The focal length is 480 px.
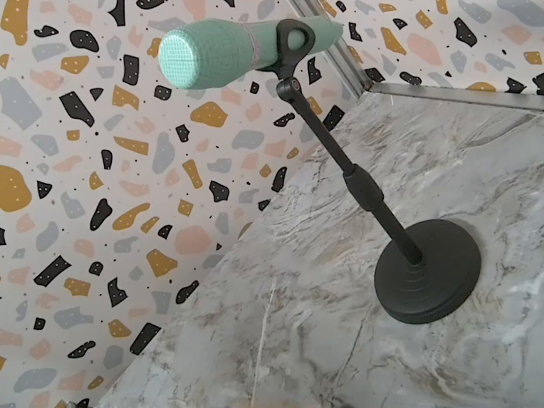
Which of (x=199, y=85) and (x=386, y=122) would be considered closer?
(x=199, y=85)

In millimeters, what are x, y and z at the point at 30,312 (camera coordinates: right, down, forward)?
(-381, 156, 782)

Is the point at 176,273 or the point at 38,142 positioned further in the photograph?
the point at 176,273

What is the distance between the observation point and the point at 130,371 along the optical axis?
0.78 meters

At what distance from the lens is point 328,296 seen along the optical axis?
0.59 meters

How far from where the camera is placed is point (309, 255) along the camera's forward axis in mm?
667

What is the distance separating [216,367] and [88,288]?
0.29 metres

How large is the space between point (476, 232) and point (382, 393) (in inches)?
7.14

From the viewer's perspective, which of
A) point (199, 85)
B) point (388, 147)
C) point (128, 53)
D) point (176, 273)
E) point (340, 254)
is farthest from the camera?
point (176, 273)

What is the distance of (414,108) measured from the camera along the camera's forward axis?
2.359ft

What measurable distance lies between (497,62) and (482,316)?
332 millimetres

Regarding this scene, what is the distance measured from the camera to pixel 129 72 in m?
0.76

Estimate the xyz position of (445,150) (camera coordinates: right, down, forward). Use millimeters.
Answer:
(227, -67, 617)

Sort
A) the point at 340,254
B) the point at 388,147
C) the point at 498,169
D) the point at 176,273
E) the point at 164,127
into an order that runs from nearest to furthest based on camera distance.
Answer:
1. the point at 498,169
2. the point at 340,254
3. the point at 388,147
4. the point at 164,127
5. the point at 176,273

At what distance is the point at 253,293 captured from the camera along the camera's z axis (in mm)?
697

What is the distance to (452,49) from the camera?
65.5 centimetres

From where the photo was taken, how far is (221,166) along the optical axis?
2.798 ft

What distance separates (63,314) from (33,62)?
375mm

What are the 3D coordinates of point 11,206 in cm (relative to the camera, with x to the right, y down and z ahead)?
(-39.4, 0.0, 73.6)

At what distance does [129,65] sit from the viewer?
75.3 cm

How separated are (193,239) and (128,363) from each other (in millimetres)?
228

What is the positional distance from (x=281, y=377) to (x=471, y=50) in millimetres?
461

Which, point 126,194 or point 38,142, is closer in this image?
point 38,142
